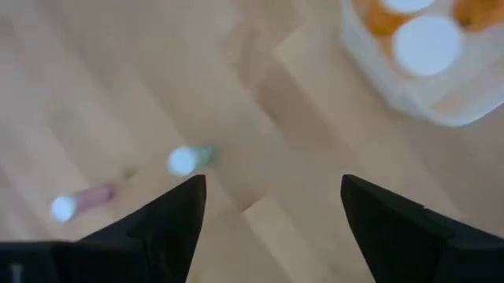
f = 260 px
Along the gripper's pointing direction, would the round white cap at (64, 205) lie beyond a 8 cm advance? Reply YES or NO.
YES
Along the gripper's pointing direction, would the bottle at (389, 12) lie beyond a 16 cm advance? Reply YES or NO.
NO
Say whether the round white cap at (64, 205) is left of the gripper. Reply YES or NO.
YES
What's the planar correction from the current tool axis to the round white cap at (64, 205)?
20.6 cm to the left, 10.1 cm down
